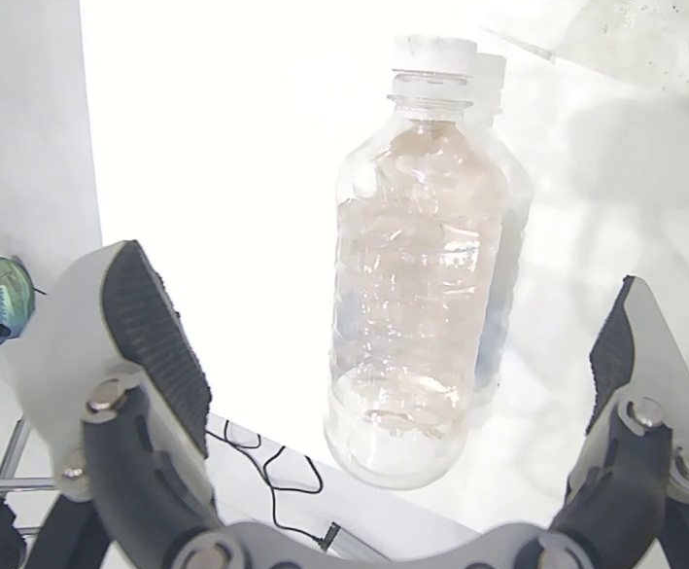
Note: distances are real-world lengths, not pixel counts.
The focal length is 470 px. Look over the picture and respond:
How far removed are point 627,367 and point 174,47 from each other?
25.7cm

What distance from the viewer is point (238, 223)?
26.8 cm

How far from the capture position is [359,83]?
20.5cm

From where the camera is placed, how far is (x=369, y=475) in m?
0.20

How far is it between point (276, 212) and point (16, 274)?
5.290ft

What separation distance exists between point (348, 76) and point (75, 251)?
139.1 centimetres

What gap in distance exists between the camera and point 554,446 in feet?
0.74

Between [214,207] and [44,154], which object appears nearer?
[214,207]

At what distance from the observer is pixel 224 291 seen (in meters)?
0.29

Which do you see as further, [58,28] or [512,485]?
[58,28]

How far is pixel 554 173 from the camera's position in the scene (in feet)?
0.59

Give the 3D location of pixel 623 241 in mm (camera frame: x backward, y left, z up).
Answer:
(-176, -112, 17)

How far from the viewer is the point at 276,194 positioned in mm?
248

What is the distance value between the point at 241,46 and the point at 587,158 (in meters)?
0.17

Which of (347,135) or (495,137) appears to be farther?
(347,135)

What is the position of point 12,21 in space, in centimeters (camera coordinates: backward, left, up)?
(-117.4, 84.8, 66.5)

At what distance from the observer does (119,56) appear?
0.870 feet

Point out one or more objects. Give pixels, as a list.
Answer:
- clear plastic bottle (416,284)
